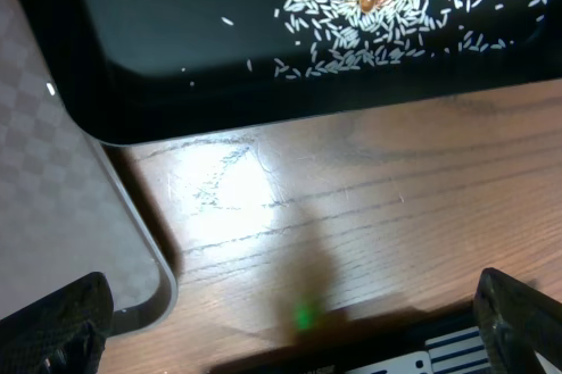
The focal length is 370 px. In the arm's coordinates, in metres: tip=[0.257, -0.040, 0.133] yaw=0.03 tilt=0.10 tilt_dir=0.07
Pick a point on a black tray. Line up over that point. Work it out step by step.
Black tray: at (113, 23)
Going straight down, the gripper lands at: (263, 125)
Offset right in the picture ≈ -0.078 m
Offset up in the picture ≈ 0.060 m
Picture right, in the arm's axes = (cos(yaw), sin(yaw)) = (cos(0.03), sin(0.03)) = (1.000, 0.030)
Picture up, in the arm's axes = (-sin(yaw), cos(yaw)) = (-0.030, 1.000)
Move = offset right * picture right + offset up * picture up = -0.078 * (1.000, 0.030) + 0.060 * (-0.030, 1.000) = (-0.080, 0.058) m
New position = tip + move = (0.257, -0.040) + (-0.080, 0.058) = (0.177, 0.018) m
Distance to move = sqrt((-0.080)^2 + 0.058^2) = 0.099 m
Lined up already (within 0.02 m)? 0.099 >= 0.02, so no
